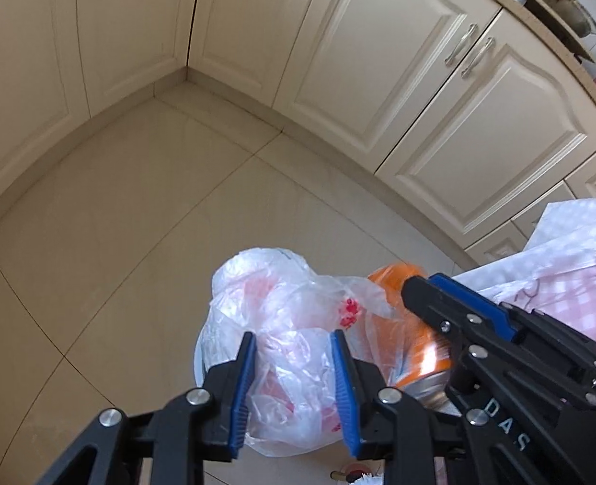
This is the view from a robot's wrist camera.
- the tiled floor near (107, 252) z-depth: 630 millimetres
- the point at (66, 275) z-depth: 564 millimetres
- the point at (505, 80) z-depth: 495 millimetres
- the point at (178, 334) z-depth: 604 millimetres
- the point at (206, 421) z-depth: 68 millimetres
